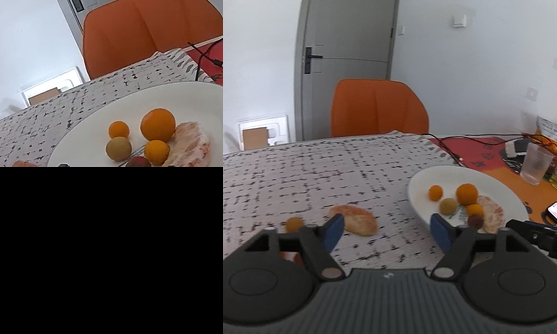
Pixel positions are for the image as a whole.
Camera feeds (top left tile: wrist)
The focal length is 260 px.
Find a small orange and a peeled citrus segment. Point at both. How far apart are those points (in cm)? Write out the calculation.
Small orange: at (118, 130), depth ≈ 30.5 cm
Peeled citrus segment: at (192, 153), depth ≈ 20.9 cm
Difference across the image ≈ 6.3 cm
Depth difference = 30.5 − 20.9 = 9.6 cm
Total distance = √(difference across the image² + depth difference²) = √(6.3² + 9.6²) = 11.5 cm
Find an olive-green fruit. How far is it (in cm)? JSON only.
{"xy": [118, 148], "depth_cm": 27.0}
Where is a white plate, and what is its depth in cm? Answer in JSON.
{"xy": [220, 101], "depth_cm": 25.1}
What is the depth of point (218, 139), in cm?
22.3
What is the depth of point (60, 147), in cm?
29.2
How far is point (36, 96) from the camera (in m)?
1.855
